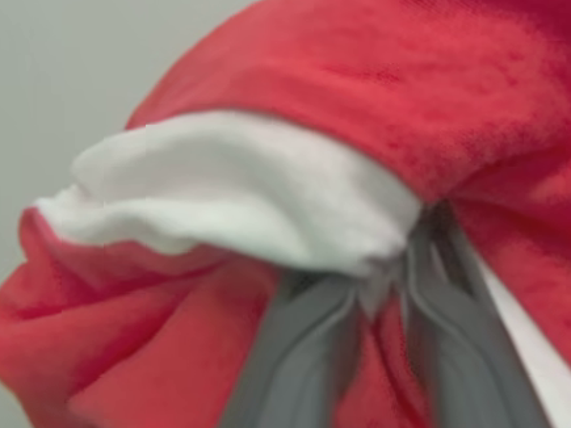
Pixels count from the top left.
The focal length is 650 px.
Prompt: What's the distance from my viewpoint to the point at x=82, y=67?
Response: 624 mm

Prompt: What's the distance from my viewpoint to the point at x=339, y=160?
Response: 83 mm

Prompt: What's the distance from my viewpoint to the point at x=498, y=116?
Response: 84 mm

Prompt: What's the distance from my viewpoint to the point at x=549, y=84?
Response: 86 mm

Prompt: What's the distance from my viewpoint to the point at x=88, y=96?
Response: 636 mm

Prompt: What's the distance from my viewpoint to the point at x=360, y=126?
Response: 82 mm

